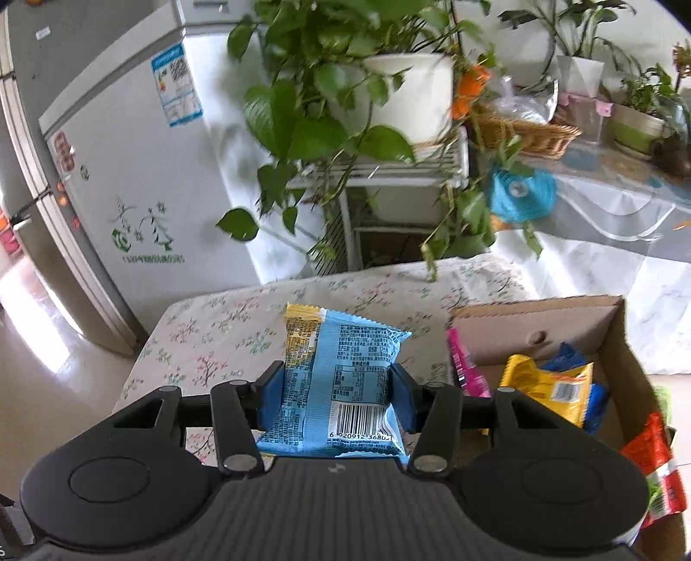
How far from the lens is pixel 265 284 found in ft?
1.654

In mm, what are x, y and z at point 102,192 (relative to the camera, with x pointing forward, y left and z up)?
(478, 452, 197)

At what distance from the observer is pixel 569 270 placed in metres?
0.429

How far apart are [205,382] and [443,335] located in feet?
0.952

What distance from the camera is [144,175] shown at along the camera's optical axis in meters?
0.416

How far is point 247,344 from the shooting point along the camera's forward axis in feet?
1.320

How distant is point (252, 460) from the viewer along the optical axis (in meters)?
0.057

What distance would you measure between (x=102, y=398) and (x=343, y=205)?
86.3 cm

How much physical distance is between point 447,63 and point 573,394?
38.4 cm

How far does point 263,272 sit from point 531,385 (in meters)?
0.407

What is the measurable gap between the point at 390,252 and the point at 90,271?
32.88 inches

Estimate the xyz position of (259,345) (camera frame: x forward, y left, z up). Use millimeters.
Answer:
(398, 97, -66)

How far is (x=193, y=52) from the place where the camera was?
277 millimetres

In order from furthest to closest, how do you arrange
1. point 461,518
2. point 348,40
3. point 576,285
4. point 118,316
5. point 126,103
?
point 118,316 → point 576,285 → point 126,103 → point 348,40 → point 461,518

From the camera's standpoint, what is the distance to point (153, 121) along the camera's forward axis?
34.4 centimetres

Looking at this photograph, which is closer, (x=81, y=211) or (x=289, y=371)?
(x=289, y=371)

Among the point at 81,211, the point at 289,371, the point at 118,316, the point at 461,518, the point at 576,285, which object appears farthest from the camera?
the point at 118,316

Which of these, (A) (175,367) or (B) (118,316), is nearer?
(A) (175,367)

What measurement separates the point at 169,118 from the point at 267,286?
11.66 inches

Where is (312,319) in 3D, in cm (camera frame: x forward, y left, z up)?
(14.6, 1.1, -1.1)

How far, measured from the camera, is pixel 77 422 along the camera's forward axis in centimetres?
67.2

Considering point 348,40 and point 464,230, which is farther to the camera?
point 464,230

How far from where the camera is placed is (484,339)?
267mm
